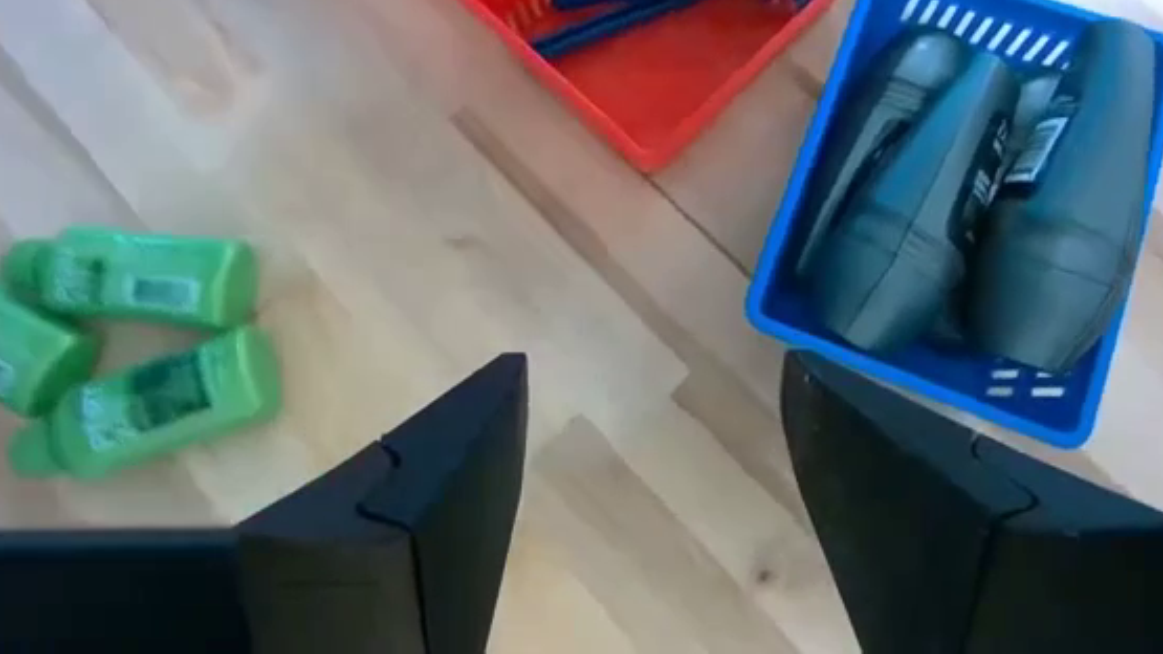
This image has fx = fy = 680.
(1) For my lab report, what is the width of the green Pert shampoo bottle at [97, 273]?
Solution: Approximately 33mm.
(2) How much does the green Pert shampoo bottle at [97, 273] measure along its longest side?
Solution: Approximately 101mm.
